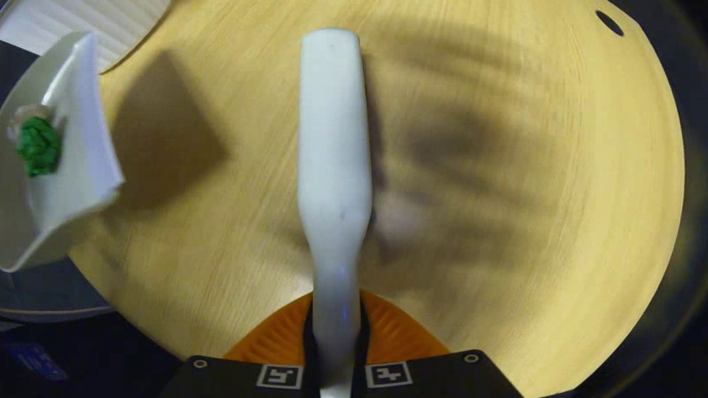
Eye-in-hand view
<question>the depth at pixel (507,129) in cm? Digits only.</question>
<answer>16.1</answer>
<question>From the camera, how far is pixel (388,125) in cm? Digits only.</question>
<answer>16.0</answer>
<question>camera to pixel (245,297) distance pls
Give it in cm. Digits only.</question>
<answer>16.1</answer>
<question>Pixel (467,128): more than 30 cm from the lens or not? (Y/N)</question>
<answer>N</answer>
